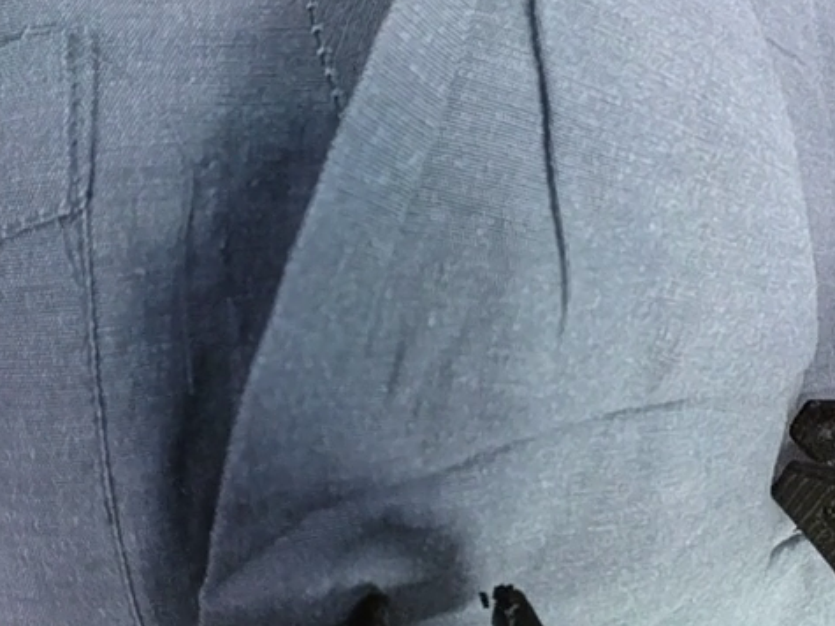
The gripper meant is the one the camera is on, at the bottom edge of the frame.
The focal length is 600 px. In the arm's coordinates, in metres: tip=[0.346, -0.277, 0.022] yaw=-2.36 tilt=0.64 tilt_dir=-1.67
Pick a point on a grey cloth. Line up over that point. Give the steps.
Grey cloth: pixel (412, 234)
Going straight down, the gripper lands at: (434, 609)
Gap right in the image ≈ -0.003 m
Gap up in the image ≈ 0.064 m
Image right, in the arm's axes = (cos(yaw), sin(yaw)) = (cos(-2.36), sin(-2.36)) = (-0.710, -0.704)
Image up, in the arm's axes = (-sin(yaw), cos(yaw)) = (0.704, -0.710)
Move = gap right * image right + gap up * image up = -0.003 * (-0.710, -0.704) + 0.064 * (0.704, -0.710) = (0.047, -0.043) m
Target = tip + move = (0.346, -0.277) + (0.047, -0.043) = (0.393, -0.320) m
Length of the move = sqrt(0.047^2 + (-0.043)^2) = 0.064 m
Lined up already (within 0.02 m)? 0.064 >= 0.02, so no
